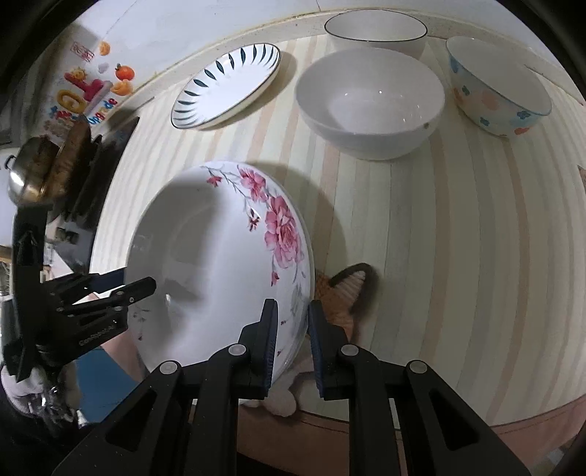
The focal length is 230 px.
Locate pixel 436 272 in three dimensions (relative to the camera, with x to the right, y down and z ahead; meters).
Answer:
(0.114, 0.020, 0.151)

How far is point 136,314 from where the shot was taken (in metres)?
0.182

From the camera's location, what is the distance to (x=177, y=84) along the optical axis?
1.210 ft

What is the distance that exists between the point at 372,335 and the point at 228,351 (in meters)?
0.125

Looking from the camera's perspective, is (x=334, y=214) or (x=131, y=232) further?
(x=131, y=232)

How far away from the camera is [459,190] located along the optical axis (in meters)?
0.153

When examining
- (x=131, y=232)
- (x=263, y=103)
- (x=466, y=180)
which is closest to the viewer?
(x=466, y=180)

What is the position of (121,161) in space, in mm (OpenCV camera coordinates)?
(-392, -200, 382)

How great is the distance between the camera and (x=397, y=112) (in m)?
0.173

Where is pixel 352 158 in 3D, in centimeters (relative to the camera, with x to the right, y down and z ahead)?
(5.6, -8.3, 19.3)

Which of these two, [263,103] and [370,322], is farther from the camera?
[263,103]

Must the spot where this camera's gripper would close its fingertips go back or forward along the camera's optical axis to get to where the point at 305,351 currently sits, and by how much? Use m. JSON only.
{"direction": "forward", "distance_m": 0.042}

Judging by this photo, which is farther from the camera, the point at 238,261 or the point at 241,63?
the point at 241,63

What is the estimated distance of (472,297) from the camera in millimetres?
135

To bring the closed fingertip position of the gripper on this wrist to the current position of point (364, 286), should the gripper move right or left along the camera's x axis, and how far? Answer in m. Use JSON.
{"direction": "right", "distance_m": 0.056}

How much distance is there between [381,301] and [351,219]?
71 mm

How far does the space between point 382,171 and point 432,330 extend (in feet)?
0.461

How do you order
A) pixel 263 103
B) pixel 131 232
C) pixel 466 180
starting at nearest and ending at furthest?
1. pixel 466 180
2. pixel 263 103
3. pixel 131 232

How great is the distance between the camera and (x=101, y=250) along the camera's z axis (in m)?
0.335

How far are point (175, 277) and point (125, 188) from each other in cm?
29.8

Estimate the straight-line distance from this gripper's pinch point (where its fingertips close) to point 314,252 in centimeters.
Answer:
7.0

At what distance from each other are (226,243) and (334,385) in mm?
149

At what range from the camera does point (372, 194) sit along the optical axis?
0.180 m

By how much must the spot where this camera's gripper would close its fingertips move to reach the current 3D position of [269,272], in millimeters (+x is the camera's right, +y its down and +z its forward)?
(-17, -18, 35)

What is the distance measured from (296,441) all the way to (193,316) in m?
0.155

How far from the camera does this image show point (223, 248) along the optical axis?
0.187m

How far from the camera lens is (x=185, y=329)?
0.574 ft
